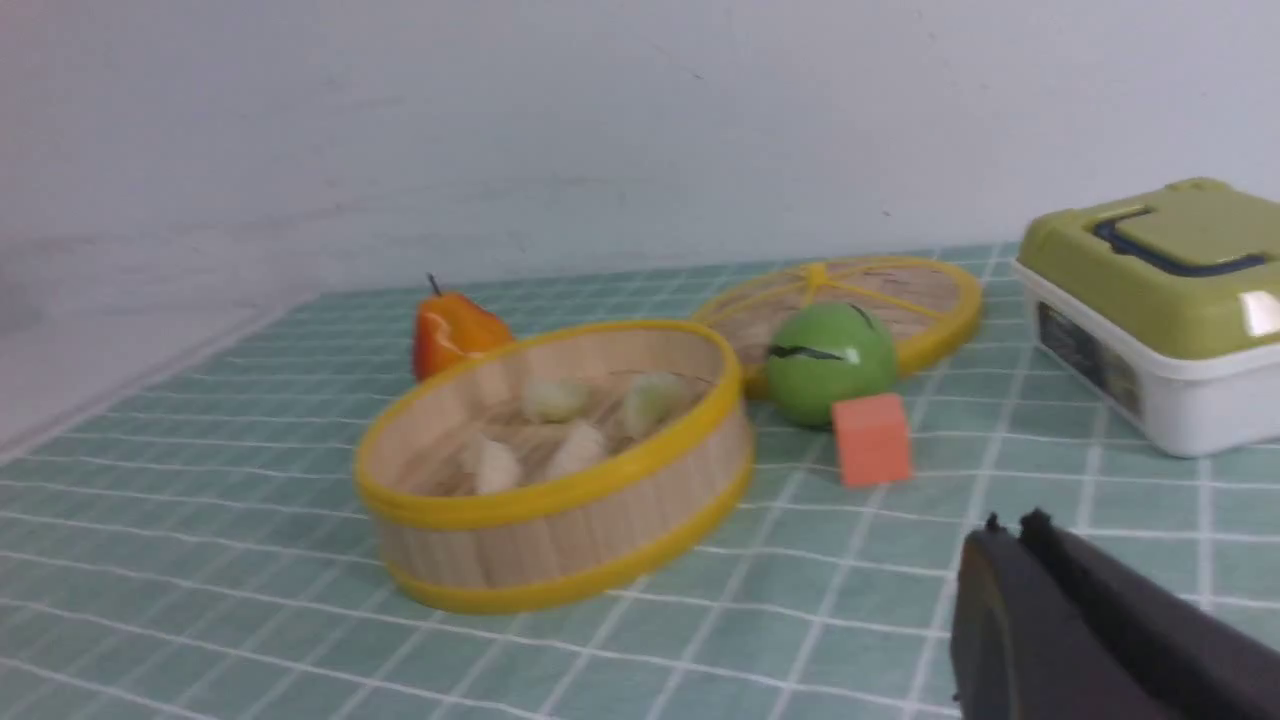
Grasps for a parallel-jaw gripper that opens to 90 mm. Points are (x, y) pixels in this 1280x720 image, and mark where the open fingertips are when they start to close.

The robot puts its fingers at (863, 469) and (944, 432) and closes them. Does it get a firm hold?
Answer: No

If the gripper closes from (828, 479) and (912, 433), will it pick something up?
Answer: Yes

